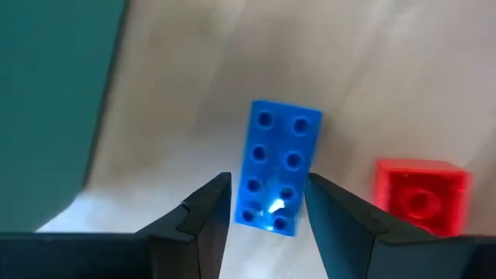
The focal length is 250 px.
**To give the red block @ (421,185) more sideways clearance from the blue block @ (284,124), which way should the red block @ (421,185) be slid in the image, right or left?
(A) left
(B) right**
B

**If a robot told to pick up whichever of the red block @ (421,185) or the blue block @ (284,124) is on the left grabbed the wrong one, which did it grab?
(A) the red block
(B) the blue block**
A

